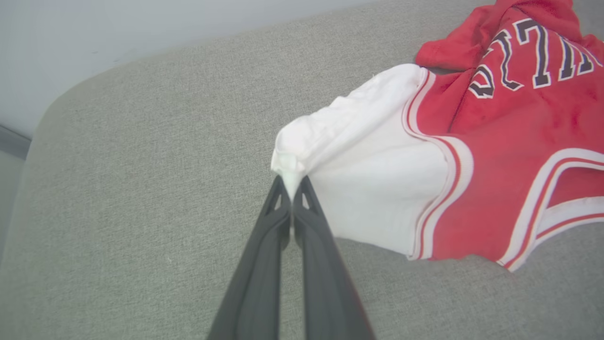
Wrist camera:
- depth order the spot at pixel (176, 12) vs the spot at pixel (144, 176) - farther: the spot at pixel (176, 12)
- the spot at pixel (227, 98) camera range: 25.5 cm
- 3D dist the spot at pixel (104, 188) to the spot at pixel (227, 98): 15.4 cm
